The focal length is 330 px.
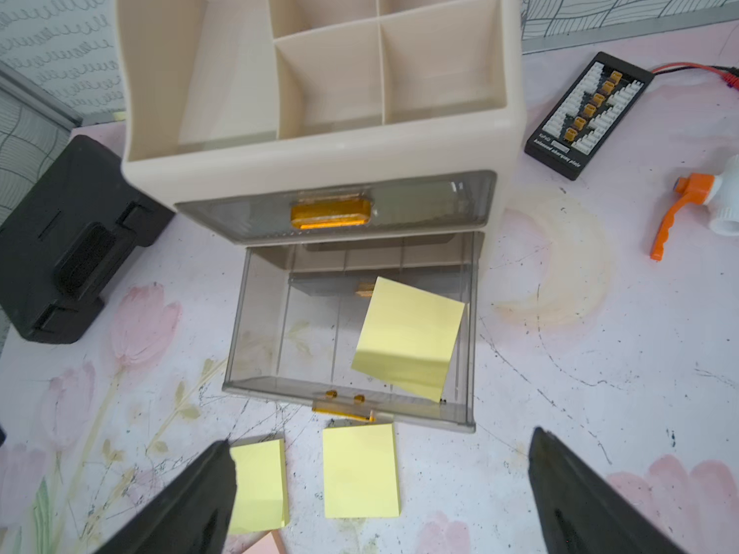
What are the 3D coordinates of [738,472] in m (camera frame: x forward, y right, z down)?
(0.279, 0.314, 0.155)

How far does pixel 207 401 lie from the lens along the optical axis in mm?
414

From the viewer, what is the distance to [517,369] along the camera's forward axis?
0.340 meters

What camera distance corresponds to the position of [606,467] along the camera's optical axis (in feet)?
0.993

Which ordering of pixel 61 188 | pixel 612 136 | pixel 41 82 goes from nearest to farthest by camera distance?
pixel 612 136
pixel 61 188
pixel 41 82

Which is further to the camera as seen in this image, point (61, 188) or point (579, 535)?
point (61, 188)

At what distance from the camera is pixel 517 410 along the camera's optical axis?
0.331m

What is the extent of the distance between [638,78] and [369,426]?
47.1 cm

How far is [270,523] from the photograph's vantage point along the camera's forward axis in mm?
351

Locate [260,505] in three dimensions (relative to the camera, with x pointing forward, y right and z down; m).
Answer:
(0.359, -0.114, 0.223)

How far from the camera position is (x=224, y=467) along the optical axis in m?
0.093

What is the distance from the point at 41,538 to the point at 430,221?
0.585 m

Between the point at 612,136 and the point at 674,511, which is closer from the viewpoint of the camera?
the point at 674,511

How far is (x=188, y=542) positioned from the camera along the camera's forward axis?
7.8 cm

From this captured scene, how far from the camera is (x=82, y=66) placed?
530 mm

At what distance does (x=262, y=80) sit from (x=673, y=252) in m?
0.406

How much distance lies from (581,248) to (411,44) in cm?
29.1

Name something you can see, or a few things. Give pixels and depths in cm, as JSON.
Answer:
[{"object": "orange handle", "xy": [698, 188], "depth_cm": 31.8}]
